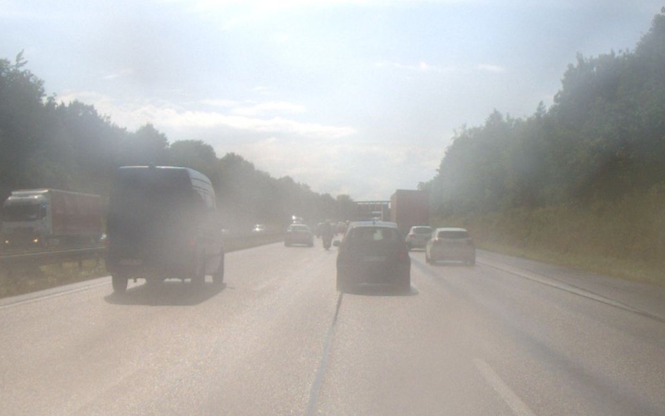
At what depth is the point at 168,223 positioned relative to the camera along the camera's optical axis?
2122 cm

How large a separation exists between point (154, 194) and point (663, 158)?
40274 mm

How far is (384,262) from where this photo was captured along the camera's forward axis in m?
23.4

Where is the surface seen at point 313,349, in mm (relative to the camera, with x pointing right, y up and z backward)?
(-231, -1635, -12540)

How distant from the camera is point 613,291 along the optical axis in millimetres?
24210

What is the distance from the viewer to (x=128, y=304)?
1942 cm

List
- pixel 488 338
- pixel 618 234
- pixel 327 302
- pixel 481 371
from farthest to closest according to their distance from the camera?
pixel 618 234 > pixel 327 302 > pixel 488 338 > pixel 481 371

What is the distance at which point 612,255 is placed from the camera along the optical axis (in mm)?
46240

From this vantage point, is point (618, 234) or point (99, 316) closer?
point (99, 316)

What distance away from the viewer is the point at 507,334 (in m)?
14.7

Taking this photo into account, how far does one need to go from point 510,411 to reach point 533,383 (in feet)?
5.77

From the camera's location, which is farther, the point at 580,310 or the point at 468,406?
the point at 580,310

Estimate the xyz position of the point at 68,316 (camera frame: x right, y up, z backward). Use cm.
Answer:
(-424, -167, -1685)

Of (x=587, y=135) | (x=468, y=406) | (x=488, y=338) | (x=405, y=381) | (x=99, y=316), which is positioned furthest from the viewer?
(x=587, y=135)

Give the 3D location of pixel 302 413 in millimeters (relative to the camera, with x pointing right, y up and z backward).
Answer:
(-238, -1565, -8301)

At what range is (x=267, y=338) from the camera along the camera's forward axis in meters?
13.8

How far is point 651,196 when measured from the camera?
51586 mm

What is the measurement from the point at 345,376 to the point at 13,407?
3353mm

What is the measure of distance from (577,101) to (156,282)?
55.5 metres

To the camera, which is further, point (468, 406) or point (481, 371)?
point (481, 371)

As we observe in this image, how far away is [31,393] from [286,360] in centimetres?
314

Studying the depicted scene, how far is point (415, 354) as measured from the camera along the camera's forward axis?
472 inches

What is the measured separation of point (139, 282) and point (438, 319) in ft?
23.8
